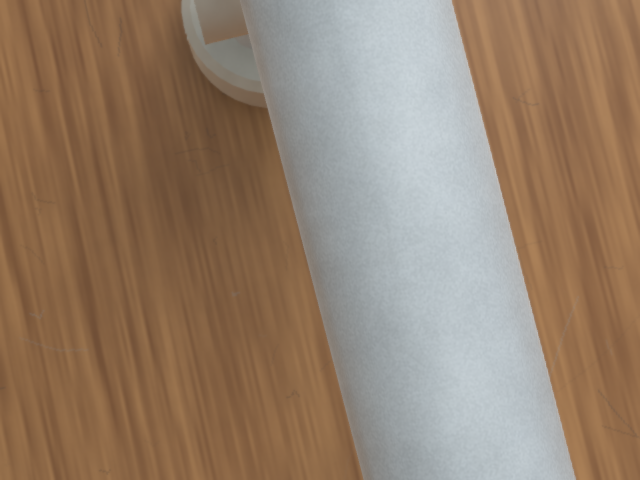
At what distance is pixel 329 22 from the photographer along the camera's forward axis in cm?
37.3

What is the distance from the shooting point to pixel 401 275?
1.222 feet

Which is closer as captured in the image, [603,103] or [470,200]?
[470,200]

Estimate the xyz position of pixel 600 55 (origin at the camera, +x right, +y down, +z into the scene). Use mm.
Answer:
(125, -82, 788)

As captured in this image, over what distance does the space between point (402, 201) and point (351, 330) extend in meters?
0.031

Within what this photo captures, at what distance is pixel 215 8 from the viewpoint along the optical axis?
66.5cm

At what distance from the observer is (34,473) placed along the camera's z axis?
0.760m

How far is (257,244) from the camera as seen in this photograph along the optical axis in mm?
775

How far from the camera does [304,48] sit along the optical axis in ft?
1.234

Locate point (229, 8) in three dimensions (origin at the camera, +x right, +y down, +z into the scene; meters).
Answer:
(-0.034, -0.087, 0.666)

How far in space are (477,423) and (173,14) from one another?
452 mm

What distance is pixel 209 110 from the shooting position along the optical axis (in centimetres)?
78.4

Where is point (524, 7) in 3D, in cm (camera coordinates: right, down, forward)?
(9.1, -10.4, 79.1)

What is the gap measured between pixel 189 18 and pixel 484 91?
0.443 feet

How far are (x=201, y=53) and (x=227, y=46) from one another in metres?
0.012

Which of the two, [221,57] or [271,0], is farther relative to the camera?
[221,57]

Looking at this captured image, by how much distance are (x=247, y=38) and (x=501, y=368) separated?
38.5 cm

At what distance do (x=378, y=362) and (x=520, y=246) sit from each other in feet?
1.333

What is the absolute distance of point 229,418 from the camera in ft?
2.505

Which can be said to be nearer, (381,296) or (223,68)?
(381,296)

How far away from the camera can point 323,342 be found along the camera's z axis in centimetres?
76.8
